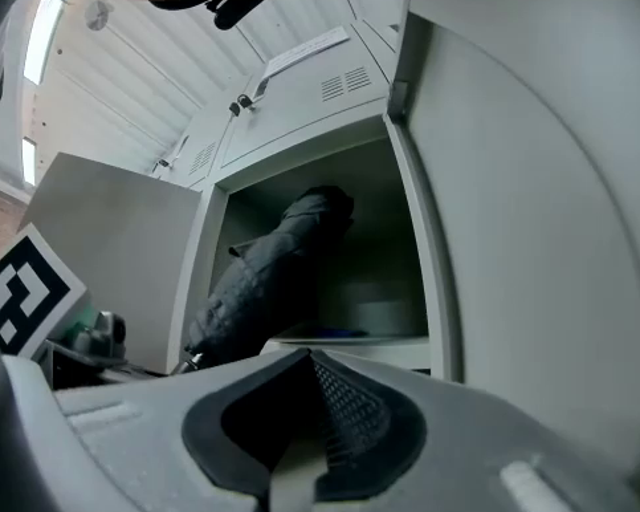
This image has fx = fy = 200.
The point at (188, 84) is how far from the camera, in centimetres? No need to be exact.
117 centimetres
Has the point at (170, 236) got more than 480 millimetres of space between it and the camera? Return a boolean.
false
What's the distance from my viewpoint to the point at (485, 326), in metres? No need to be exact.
0.08 metres
